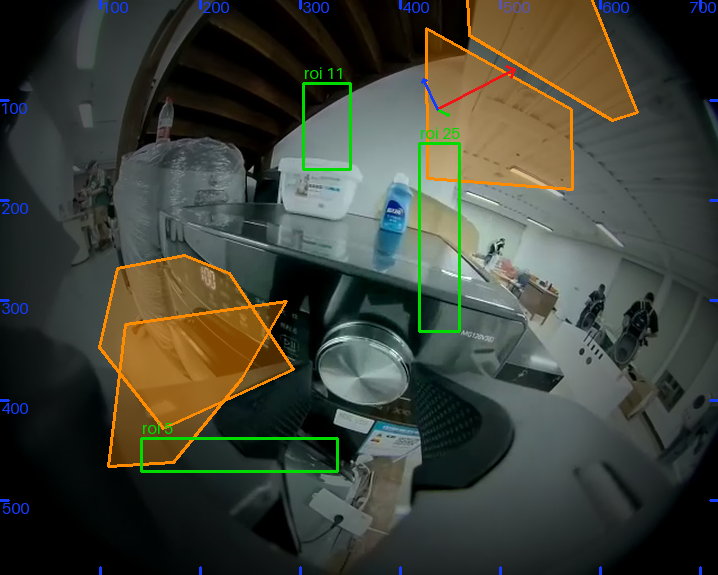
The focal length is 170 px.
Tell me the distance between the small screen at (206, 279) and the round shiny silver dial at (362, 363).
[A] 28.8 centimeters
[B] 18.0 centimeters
B
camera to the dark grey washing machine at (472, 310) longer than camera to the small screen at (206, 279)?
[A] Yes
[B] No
B
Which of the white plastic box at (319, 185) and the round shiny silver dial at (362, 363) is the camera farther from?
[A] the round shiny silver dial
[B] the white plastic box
B
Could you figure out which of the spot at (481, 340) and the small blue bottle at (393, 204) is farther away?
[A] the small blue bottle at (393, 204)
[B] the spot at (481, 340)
A
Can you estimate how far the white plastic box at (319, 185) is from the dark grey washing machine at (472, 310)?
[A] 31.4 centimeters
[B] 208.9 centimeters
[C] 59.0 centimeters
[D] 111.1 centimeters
A
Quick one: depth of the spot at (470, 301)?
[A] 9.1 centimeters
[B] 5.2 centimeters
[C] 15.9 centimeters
A
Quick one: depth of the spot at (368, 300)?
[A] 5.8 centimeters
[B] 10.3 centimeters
B
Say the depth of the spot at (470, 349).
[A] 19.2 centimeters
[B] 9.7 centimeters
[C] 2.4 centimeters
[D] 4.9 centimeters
B
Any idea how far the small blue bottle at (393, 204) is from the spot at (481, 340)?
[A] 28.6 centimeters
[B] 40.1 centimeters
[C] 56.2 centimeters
A
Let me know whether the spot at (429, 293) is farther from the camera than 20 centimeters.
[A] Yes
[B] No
B
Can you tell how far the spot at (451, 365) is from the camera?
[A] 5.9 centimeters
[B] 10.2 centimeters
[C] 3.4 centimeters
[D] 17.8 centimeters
B
